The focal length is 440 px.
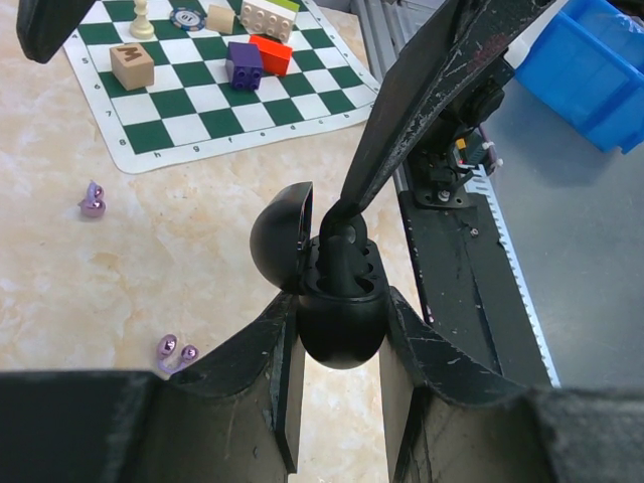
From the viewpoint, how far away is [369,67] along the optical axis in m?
0.588

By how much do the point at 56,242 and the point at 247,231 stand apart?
15.0cm

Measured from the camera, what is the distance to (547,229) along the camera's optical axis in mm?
519

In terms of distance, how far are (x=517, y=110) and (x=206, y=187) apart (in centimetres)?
48.0

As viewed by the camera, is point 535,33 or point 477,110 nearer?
point 535,33

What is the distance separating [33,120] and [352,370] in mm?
360

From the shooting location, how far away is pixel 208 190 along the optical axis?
1.358 feet

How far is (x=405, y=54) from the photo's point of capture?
0.442 ft

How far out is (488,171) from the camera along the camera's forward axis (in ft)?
1.775

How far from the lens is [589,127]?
631mm

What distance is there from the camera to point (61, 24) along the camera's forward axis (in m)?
0.113

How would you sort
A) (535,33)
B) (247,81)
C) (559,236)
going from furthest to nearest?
(559,236), (247,81), (535,33)

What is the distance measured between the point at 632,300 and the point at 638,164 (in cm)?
27.8

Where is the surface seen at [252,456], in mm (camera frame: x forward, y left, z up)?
(76, 12, -37)

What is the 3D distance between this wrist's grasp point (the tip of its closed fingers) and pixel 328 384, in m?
0.225

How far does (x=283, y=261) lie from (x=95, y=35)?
484mm

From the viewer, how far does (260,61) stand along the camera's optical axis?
47.8cm

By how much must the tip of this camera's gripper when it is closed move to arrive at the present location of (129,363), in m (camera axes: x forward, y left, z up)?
(0.170, 0.146, -0.069)

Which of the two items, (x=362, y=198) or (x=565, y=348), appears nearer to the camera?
(x=362, y=198)

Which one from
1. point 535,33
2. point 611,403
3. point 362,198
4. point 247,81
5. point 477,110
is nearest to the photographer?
point 611,403

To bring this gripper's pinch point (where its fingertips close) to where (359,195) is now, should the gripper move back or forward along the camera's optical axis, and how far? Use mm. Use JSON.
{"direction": "back", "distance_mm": 22}

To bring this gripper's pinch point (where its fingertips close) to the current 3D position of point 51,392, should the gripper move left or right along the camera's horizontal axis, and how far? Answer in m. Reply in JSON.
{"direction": "left", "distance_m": 0.028}

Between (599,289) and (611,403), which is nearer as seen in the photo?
(611,403)

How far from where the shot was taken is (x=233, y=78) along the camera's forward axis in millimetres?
478

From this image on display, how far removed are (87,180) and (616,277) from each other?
58.6cm

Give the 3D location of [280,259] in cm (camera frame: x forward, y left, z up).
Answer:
(10.8, 1.0, -0.4)

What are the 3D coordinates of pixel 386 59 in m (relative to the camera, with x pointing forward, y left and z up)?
(0.601, -0.091, 0.253)
